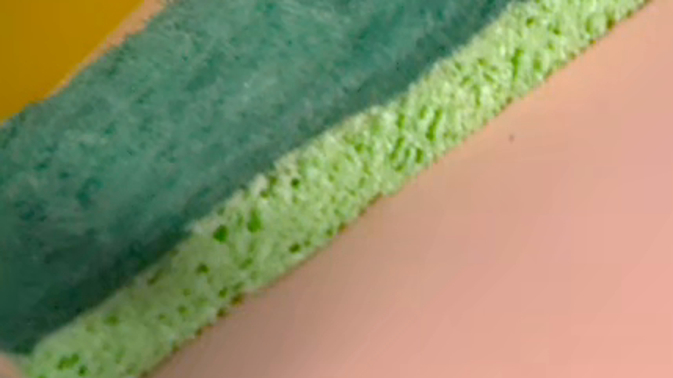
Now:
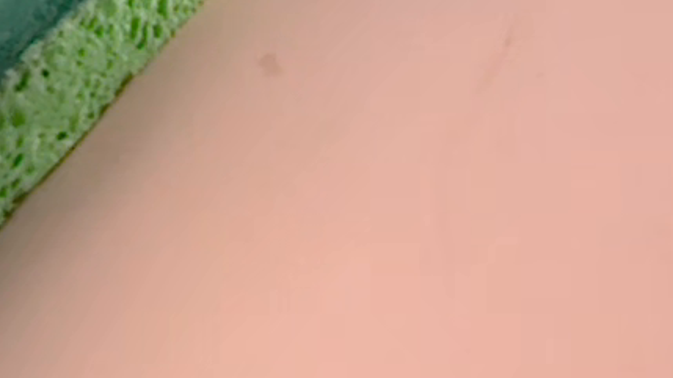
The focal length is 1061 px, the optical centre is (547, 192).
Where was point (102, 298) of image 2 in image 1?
[640, 325]
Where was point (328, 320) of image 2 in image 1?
out of view
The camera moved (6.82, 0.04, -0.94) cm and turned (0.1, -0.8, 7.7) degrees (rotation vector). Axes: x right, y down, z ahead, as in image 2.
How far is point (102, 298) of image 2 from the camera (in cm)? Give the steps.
Match in image 1: (640, 325)
Lens distortion: small, but non-square pixels can throw off triangulation
Estimated depth ~ 12.9 cm
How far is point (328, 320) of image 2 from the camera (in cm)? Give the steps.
Match in image 1: out of view, so can't triangulate
Estimated depth ~ 10.2 cm
